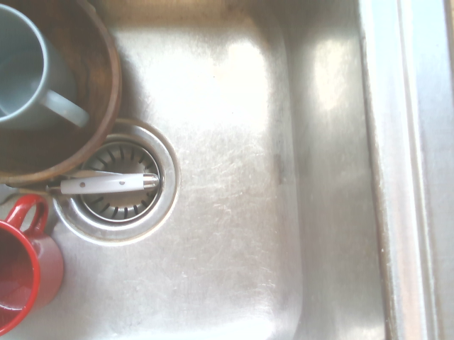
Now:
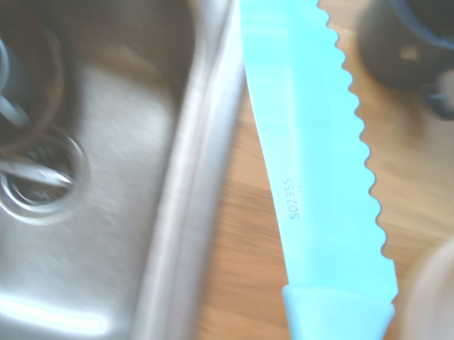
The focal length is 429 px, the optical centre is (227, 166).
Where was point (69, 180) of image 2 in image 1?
[154, 178]
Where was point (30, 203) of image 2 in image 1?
[115, 222]
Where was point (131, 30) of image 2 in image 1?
out of view
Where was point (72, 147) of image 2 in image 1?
[143, 137]
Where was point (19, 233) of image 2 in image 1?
[116, 261]
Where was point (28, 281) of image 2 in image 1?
[148, 317]
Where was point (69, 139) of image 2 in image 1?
[138, 128]
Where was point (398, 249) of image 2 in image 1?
out of view
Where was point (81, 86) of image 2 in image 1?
[129, 57]
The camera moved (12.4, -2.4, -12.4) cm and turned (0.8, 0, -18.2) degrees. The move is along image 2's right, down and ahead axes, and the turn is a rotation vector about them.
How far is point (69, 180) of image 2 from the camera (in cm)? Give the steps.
Same point in image 1: (154, 178)
Lens distortion: small
Corrected for the turn = (154, 178) rotated by (-0.8, 0, 18.2) degrees = (153, 160)
Shift in x = 153 - 69 = 84 px
Pixels from centre = 153 - 227 = -74 px
Depth = (focal length * move right - pixels from centre * move ahead) / shift = (429 * 12.4 - (-74) * (-12.4)) / 84 = (5319.6 - 917.6) / 84 = 4402 / 84 = 52.4 cm
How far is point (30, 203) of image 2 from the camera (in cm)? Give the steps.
Same point in image 1: (115, 222)
Lens distortion: small
Corrected for the turn = (115, 222) rotated by (-0.8, 0, 18.2) degrees = (102, 190)
Shift in x = 102 - 30 = 72 px
Pixels from centre = 102 - 227 = -125 px
Depth = (focal length * move right - pixels from centre * move ahead) / shift = (429 * 12.4 - (-125) * (-12.4)) / 72 = (5319.6 - 1550) / 72 = 3769.6 / 72 = 52.4 cm
